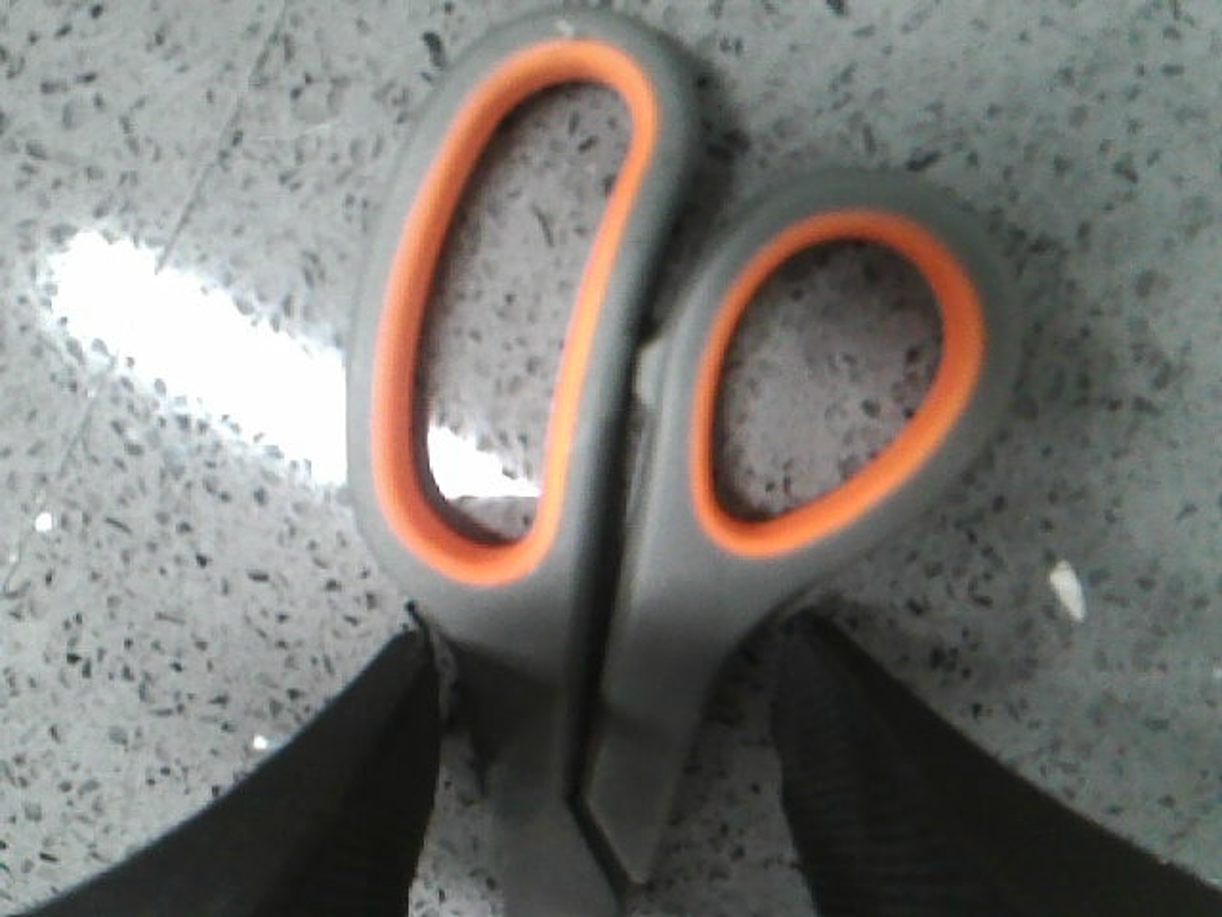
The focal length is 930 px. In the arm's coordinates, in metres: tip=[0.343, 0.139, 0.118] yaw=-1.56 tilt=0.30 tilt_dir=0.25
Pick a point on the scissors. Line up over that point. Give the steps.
Scissors: pixel (592, 629)
Where the gripper would land: (623, 689)
Offset right in the image ≈ -0.004 m
Offset up in the image ≈ 0.008 m
Image right, in the arm's axes = (cos(yaw), sin(yaw)) = (cos(-1.56), sin(-1.56)) = (0.011, -1.000)
Image up, in the arm's axes = (-sin(yaw), cos(yaw)) = (1.000, 0.011)
Move = offset right × image right + offset up × image up = -0.004 × (0.011, -1.000) + 0.008 × (1.000, 0.011) = (0.008, 0.004) m
New position = tip + move = (0.343, 0.139) + (0.008, 0.004) = (0.351, 0.143) m
Distance to move = √(0.008² + 0.004²) = 0.009 m
Lined up before the move (within 0.02 m)? 0.009 < 0.02, so yes
